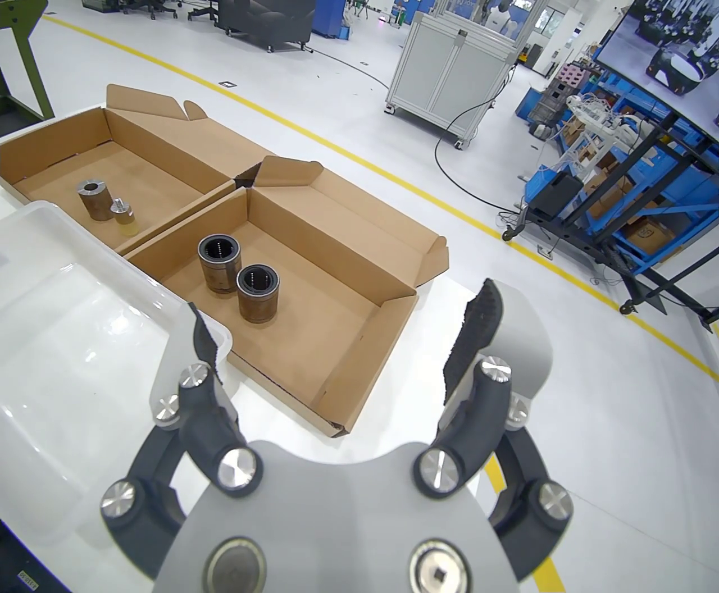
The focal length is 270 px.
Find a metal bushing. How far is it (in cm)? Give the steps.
Location: (258, 283)
Edge pixels: (258, 264), (258, 323)
Size in the image = 323 - 264 = 59 px
Real size ≈ 8.2 cm
Depth = focal length * real size / size in the image = 270 * 8.2 / 59 = 37.5 cm
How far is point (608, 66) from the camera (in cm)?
120.6
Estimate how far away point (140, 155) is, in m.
0.498
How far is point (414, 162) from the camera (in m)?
2.139
